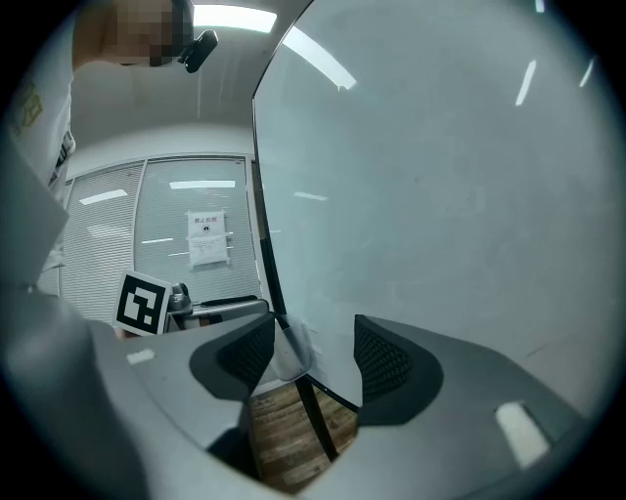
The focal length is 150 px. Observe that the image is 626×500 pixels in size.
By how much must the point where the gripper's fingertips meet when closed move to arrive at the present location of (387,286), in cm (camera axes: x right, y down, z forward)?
(7.1, -1.9, 1.2)

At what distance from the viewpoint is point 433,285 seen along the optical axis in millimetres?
88

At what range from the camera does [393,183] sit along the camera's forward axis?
10.4 cm

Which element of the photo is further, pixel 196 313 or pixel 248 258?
pixel 248 258

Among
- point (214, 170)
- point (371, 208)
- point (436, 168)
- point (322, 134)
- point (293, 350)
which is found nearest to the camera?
point (436, 168)

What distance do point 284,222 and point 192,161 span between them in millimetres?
1647

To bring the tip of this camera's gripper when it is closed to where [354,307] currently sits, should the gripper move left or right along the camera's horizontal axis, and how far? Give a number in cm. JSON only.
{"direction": "right", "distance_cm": 5.1}

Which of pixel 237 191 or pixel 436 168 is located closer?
pixel 436 168

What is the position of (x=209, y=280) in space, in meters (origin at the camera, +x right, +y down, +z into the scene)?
(-0.829, 0.269, 1.026)

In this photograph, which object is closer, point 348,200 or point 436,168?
point 436,168

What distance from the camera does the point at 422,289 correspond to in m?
0.10

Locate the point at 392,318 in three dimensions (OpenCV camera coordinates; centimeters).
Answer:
(7.1, 6.4, 11.5)

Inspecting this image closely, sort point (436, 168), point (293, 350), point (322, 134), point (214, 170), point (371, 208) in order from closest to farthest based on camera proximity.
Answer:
point (436, 168) < point (371, 208) < point (322, 134) < point (293, 350) < point (214, 170)

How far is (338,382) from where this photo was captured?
0.18m

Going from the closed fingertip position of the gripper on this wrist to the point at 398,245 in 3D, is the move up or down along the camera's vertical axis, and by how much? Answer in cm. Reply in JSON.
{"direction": "up", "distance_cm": 5.4}

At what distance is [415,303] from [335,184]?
13.6 cm

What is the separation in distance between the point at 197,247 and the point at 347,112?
1334mm

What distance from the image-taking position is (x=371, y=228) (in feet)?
0.41

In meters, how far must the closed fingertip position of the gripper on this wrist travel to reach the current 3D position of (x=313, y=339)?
0.15

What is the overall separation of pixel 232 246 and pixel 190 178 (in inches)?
31.52

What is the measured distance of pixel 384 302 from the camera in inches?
4.77

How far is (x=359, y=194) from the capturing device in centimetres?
13.1

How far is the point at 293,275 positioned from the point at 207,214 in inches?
50.23

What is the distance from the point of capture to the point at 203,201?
111.2 centimetres

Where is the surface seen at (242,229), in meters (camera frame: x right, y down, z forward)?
(-0.642, -0.155, 1.247)

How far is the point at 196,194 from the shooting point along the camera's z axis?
1.09 m

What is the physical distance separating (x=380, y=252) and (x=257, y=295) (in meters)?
1.27
